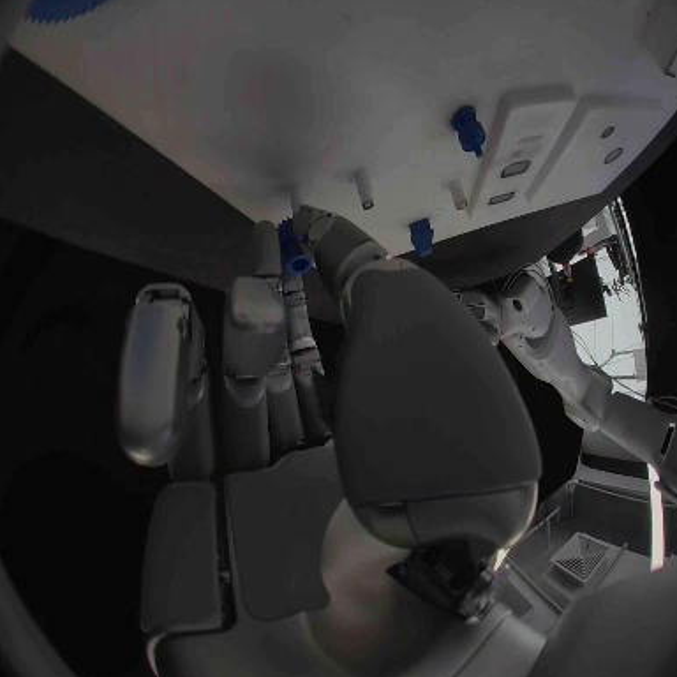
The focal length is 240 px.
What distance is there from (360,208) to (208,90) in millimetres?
120

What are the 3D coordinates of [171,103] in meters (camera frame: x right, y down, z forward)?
(-0.064, -0.069, 0.058)

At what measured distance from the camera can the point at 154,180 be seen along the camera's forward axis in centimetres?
8.9

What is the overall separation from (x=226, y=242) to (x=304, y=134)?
4.01 inches

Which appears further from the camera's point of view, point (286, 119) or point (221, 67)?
point (286, 119)

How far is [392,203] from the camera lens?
161mm

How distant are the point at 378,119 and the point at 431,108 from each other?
27 millimetres

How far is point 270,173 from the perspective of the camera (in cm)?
11.0

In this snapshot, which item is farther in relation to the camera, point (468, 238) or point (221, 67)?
point (468, 238)

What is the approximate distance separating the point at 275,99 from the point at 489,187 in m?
0.16

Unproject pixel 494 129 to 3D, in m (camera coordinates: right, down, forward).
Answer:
(0.090, -0.093, 0.095)

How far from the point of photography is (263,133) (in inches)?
3.36

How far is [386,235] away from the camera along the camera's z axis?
208 mm

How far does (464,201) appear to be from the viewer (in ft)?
0.47

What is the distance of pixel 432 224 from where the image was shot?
0.670 feet

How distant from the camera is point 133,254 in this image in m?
0.14

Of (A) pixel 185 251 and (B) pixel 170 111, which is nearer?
(B) pixel 170 111

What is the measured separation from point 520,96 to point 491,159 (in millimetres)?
43

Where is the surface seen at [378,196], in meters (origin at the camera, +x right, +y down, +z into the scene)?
(0.027, -0.078, 0.149)

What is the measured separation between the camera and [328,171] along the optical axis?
119 millimetres

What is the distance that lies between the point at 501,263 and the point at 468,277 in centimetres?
7.9

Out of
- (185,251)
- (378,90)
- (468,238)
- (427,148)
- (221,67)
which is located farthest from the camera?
(468,238)

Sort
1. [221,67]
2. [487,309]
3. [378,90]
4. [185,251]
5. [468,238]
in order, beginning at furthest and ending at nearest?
1. [487,309]
2. [468,238]
3. [185,251]
4. [378,90]
5. [221,67]
